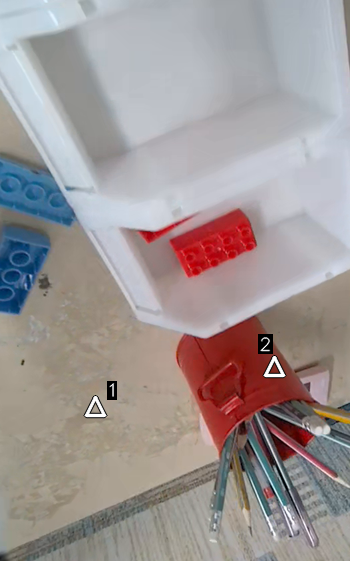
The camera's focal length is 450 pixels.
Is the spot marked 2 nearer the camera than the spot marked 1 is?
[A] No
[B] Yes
B
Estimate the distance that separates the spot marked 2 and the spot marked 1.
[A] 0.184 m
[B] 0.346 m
A
